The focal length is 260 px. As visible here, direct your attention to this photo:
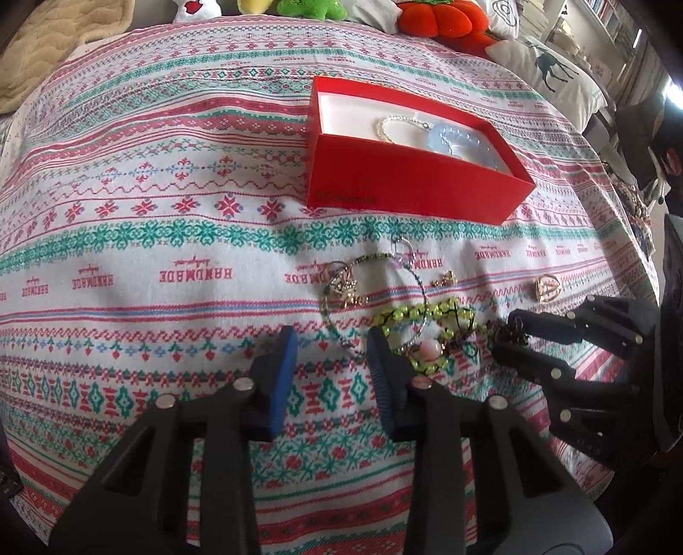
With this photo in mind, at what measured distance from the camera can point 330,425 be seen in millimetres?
109

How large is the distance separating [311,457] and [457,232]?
177mm

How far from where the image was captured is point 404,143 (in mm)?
172

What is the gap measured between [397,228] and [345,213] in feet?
0.12

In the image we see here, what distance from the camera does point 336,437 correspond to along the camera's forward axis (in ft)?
0.35

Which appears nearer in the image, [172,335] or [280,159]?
[172,335]

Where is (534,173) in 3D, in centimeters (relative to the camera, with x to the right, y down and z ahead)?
(29.7, -14.0, 27.7)

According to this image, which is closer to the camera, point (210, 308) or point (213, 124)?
point (210, 308)

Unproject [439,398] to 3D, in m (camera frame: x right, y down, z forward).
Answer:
(0.034, 0.040, 0.069)

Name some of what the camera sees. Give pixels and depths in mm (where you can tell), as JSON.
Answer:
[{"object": "gold ring", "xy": [547, 288]}, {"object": "bedspread", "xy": [170, 213], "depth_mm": 134}, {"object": "red box", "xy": [409, 179], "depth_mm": 155}, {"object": "green bead bracelet", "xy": [427, 324]}, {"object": "pearl strand", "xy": [396, 124]}, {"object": "thin dark necklace", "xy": [376, 290]}]

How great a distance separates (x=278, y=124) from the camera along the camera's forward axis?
0.676 feet

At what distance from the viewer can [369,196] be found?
167mm

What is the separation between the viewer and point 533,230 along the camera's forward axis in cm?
21.2

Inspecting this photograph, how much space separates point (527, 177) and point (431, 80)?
278 mm

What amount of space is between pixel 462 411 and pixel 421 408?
1.4 cm

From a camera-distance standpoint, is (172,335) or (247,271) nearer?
(172,335)

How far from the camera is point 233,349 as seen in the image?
0.12m

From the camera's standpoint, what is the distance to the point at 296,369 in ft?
0.40
